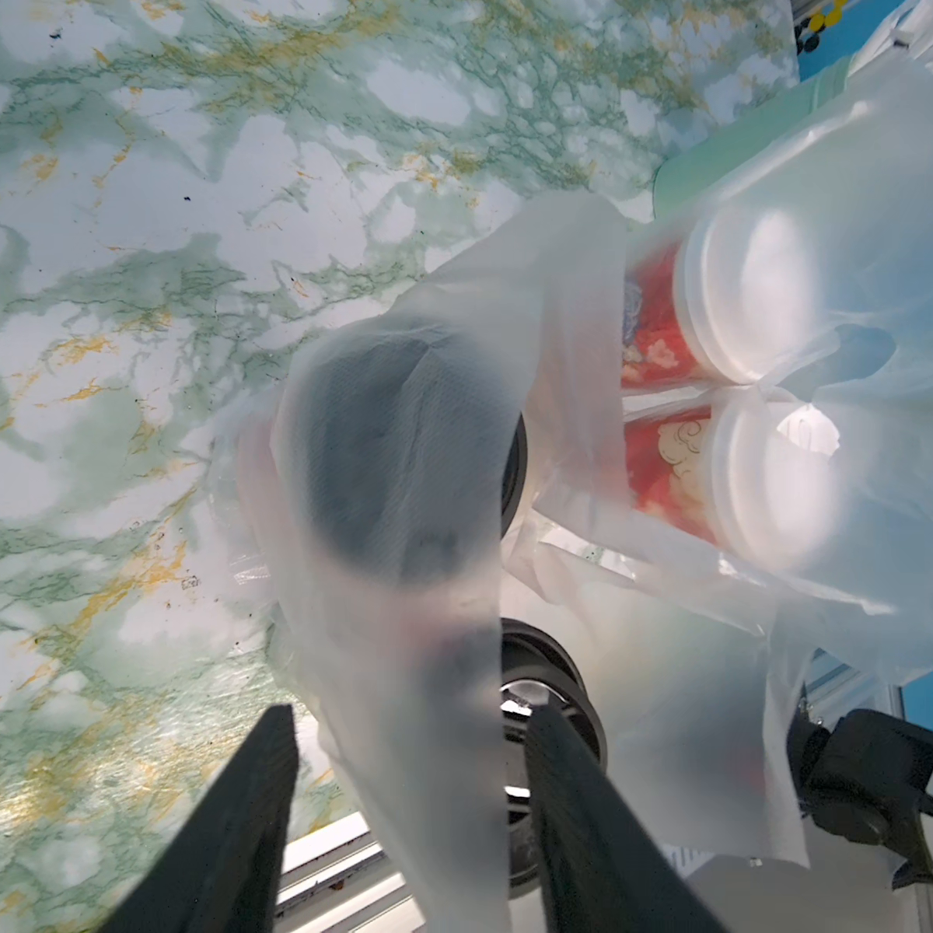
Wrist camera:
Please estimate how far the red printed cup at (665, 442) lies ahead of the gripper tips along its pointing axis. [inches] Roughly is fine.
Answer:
8 in ahead.
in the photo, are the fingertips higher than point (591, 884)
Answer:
Yes.
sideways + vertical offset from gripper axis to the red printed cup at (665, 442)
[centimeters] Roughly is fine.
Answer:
You'd move 15 cm right and 5 cm down.
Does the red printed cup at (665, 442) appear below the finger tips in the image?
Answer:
No.
